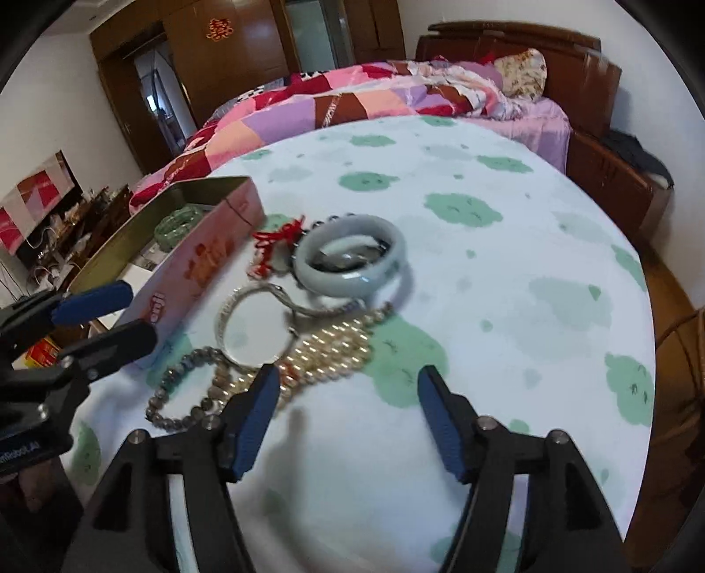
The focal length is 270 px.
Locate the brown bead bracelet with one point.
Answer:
(189,390)

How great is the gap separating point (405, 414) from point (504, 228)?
0.166 meters

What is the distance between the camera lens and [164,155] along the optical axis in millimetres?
2806

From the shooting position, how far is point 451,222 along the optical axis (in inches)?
8.03

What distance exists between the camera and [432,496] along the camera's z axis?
9.2 cm

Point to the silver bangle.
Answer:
(253,329)

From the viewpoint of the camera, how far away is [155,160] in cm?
260.9

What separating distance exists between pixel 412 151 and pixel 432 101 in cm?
82.8

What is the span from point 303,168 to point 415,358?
11.23 inches

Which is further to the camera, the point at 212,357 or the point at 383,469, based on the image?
the point at 212,357

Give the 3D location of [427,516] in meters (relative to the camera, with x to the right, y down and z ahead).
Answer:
(0.036, 0.094, 0.086)

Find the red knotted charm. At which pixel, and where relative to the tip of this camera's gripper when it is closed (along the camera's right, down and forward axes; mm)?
(276,246), offset (-56, -80, 79)

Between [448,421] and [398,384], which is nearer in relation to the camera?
[448,421]

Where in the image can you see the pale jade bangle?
(350, 259)

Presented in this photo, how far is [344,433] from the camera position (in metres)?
0.122

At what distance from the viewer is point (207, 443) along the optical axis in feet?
0.211

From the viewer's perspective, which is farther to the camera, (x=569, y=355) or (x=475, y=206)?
(x=475, y=206)

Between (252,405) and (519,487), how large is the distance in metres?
0.122

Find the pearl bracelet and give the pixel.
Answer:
(328, 350)

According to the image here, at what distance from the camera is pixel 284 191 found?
0.290 m

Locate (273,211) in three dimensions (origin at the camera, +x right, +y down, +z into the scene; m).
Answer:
(-0.074, -0.094, 0.267)

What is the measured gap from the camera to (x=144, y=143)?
231.2 cm

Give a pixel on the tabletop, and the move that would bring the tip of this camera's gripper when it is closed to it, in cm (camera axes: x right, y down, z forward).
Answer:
(506, 273), offset (11.0, -5.5, 3.1)
